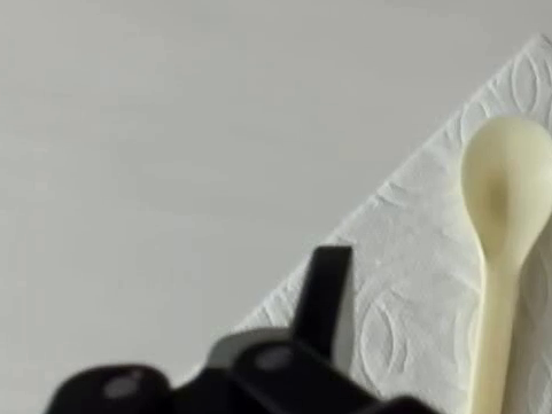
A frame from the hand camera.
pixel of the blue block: No blue block visible.
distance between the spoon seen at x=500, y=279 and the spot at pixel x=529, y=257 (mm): 18
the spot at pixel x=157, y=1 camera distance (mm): 304
